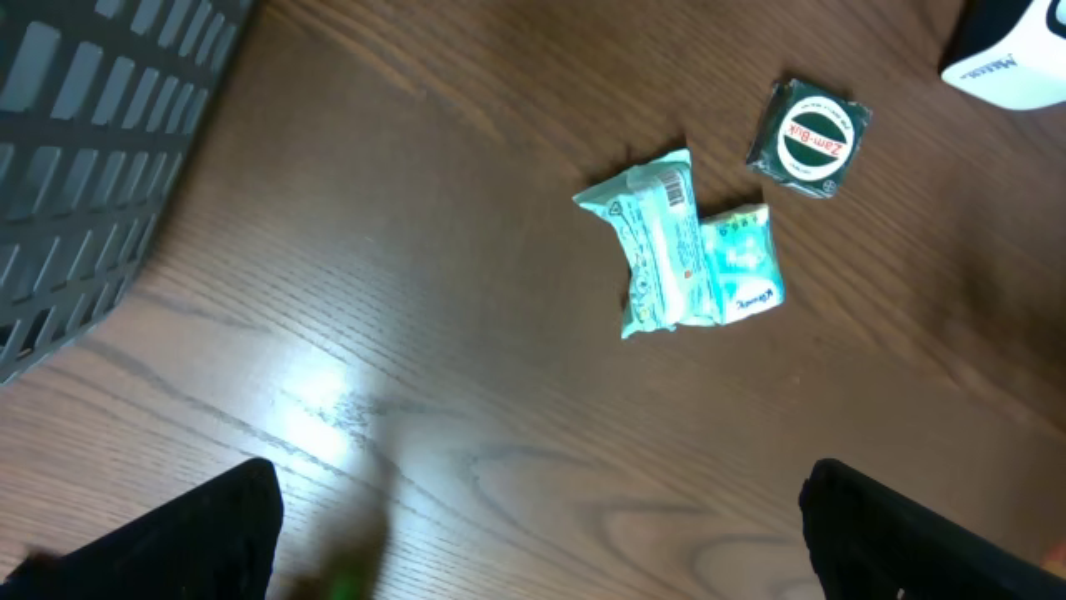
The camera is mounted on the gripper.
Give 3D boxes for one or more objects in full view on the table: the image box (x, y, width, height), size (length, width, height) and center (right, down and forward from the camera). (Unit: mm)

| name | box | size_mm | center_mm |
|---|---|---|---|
| small dark green box | [746, 80, 125, 118] | [66, 66, 32] | [187, -112, 377] |

